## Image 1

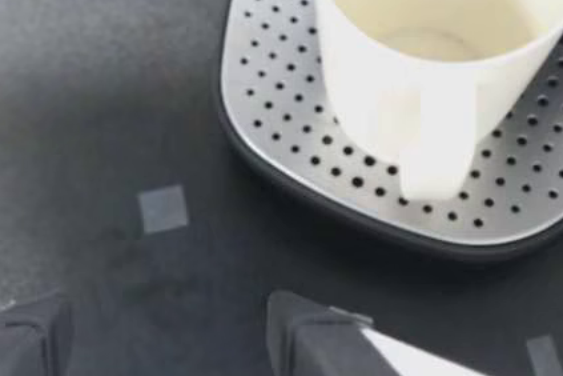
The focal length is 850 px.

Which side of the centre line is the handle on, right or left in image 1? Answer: right
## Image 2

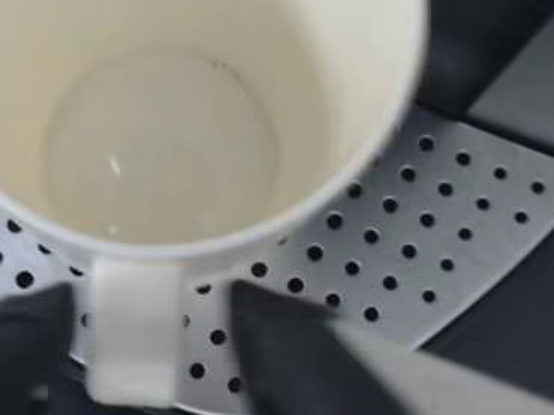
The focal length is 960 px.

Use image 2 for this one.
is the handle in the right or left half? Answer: left
